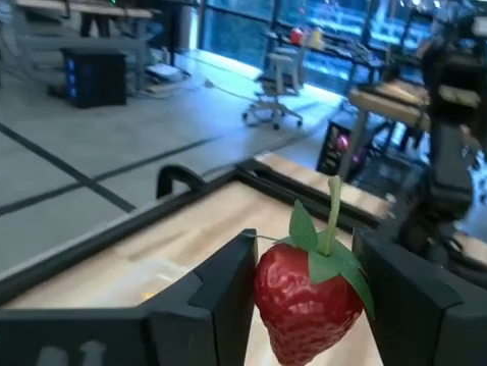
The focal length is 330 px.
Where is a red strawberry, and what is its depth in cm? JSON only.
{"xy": [309, 311], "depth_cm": 8.2}
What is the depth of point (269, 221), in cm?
59.2
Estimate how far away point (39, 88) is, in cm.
324.4
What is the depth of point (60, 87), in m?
3.18
